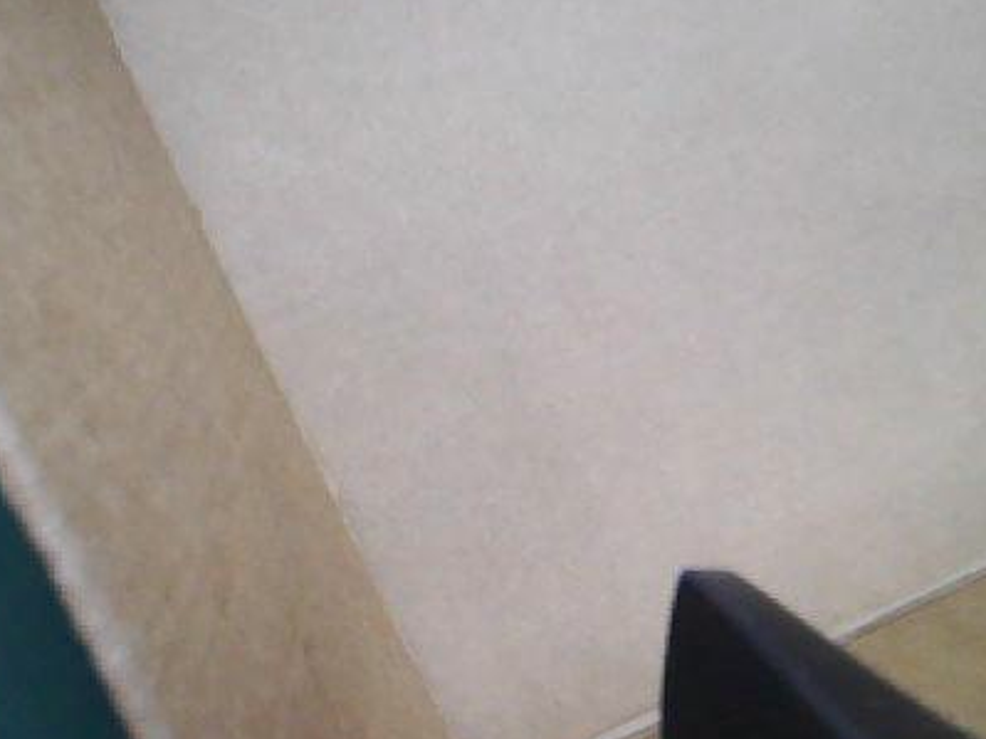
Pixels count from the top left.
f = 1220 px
Operator: State the up/down offset of the box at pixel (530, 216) from the gripper's pointing line in the tool frame. Give it in m.
Robot: up 0.020
Operator: How far apart sideways are the gripper tips and the box, and in what direction? Give it in m.
Robot: right 0.036
Operator: What's the forward offset of the box from the fingertips along the tool axis? Give it in m. Digits only.
Robot: 0.098
